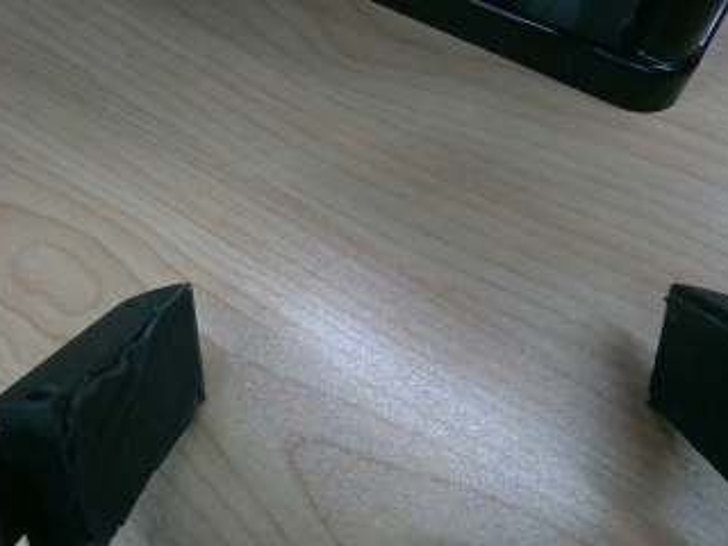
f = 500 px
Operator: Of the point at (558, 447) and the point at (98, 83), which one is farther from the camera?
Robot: The point at (98, 83)
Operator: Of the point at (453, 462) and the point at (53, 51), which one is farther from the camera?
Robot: The point at (53, 51)
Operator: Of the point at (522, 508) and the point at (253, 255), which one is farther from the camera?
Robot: The point at (253, 255)
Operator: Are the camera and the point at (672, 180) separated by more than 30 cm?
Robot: Nope
